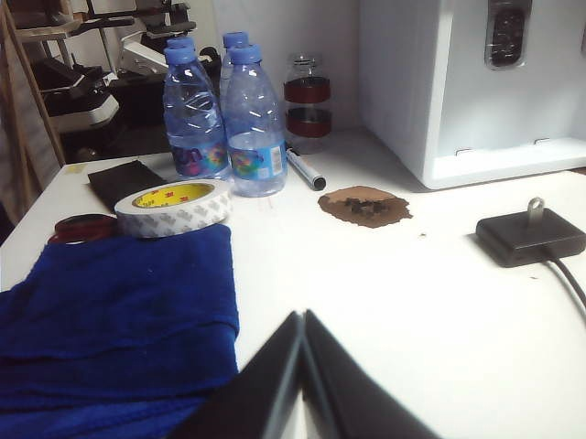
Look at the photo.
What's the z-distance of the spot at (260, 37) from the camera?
Roughly 23.0 in from the viewpoint.

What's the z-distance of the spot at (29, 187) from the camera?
Roughly 70.0 in from the viewpoint.

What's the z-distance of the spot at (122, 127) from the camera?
Roughly 113.8 in from the viewpoint.

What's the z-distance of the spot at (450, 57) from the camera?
Roughly 16.6 in from the viewpoint.

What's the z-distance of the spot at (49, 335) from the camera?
Roughly 11.9 in from the viewpoint.

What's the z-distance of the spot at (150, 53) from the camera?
Roughly 136.5 in from the viewpoint.

